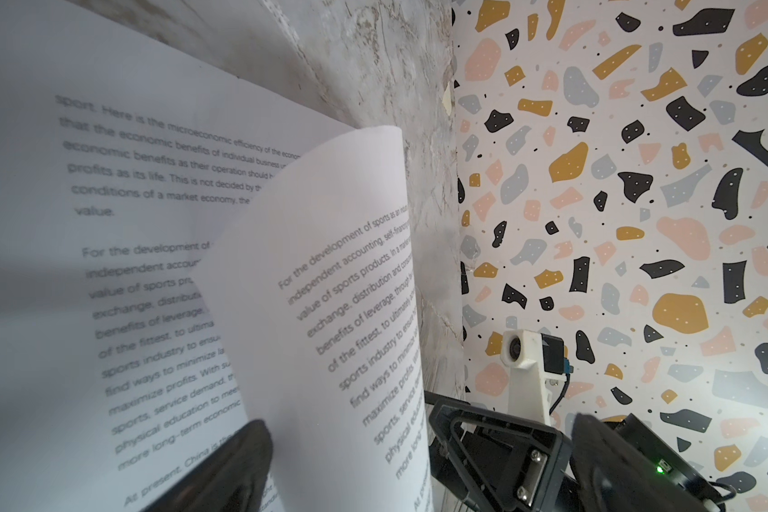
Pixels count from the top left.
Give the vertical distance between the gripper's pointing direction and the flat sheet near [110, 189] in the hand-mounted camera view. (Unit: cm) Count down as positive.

-6.2

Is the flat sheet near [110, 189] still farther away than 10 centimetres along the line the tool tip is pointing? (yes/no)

no

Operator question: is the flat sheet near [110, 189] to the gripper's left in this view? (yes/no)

yes

